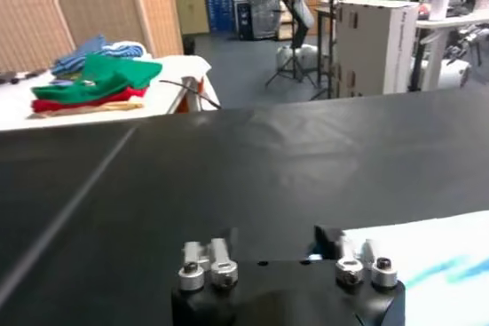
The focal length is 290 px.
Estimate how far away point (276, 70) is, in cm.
376.7
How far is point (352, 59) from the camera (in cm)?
156.4
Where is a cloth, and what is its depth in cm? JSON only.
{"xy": [111, 82], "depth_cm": 60.4}
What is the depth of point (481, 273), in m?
0.21
